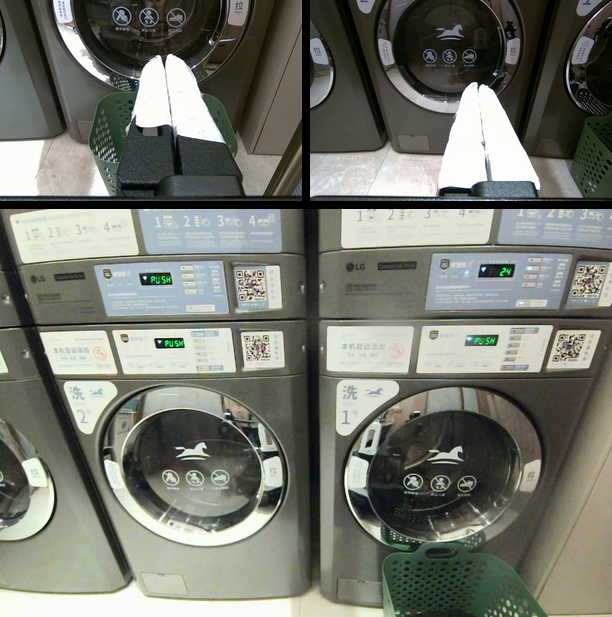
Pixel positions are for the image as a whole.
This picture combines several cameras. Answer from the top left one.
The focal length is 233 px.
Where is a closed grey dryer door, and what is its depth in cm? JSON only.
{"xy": [148, 11], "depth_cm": 61.8}
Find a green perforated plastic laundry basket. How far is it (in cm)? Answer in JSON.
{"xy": [104, 128], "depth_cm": 73.9}
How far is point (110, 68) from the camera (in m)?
0.701
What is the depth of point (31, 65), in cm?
77.2
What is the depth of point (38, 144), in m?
0.952
